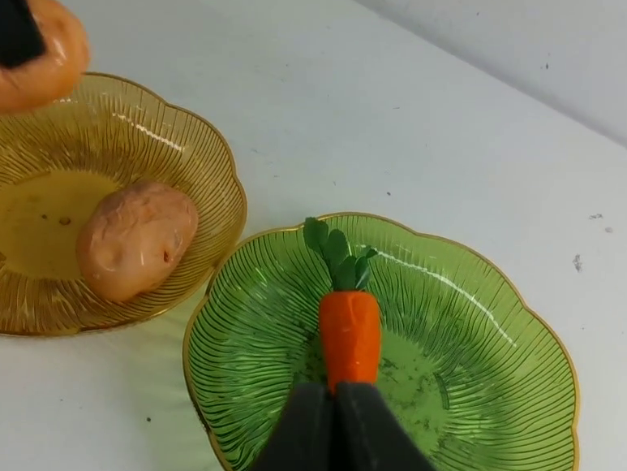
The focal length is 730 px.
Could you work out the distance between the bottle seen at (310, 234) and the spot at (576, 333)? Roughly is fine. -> I'd need a view that shows the bottle, and this one doesn't.
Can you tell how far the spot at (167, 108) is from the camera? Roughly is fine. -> Close to 57 cm.
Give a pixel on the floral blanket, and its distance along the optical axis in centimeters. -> No floral blanket in view, so I can't say.
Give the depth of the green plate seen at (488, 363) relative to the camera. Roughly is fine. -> Close to 51 cm.
